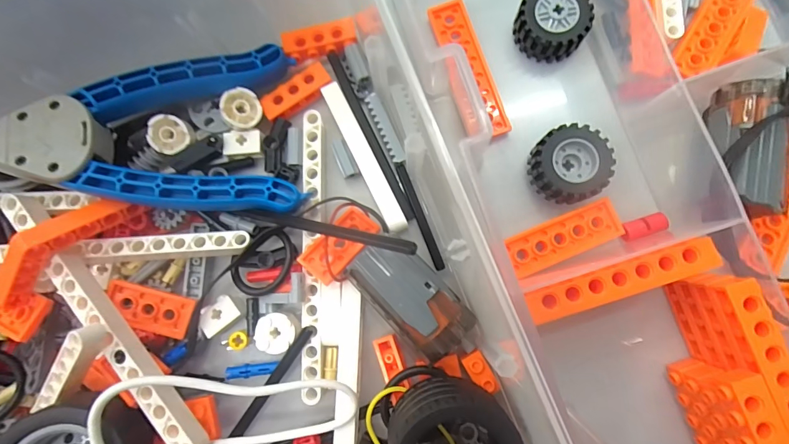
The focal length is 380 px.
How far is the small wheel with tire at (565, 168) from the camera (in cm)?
15.3
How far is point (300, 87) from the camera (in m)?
0.162
